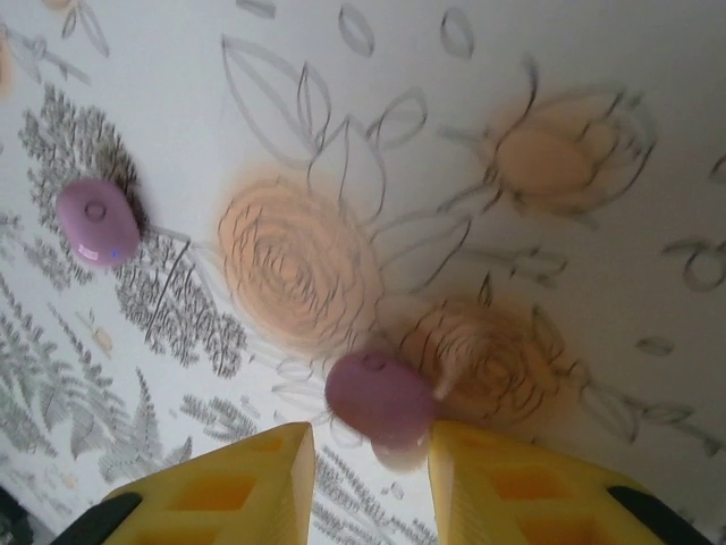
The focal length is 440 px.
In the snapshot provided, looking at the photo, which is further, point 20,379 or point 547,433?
point 20,379

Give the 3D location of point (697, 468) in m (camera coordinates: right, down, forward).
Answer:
(0.053, 0.031, 0.070)

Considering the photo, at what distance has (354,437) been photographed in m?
0.106

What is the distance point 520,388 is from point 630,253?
0.031 meters

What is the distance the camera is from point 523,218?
0.066 m

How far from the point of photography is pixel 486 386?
82 millimetres

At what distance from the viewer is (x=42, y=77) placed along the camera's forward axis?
4.11 inches

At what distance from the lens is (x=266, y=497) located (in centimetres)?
6.2

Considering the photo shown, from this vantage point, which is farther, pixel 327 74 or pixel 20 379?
pixel 20 379

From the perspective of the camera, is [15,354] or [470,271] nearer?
[470,271]

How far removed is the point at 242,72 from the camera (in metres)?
0.078

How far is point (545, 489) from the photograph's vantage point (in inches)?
2.75

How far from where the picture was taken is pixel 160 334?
0.128 metres

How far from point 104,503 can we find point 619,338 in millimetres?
79

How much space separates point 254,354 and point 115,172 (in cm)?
5.6

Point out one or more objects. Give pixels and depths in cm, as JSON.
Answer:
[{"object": "purplish earbud", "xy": [381, 394], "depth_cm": 8.1}]

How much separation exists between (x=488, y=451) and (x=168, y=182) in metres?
0.086

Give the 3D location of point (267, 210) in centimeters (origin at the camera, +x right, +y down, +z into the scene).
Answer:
(-2.0, -1.2, 8.9)
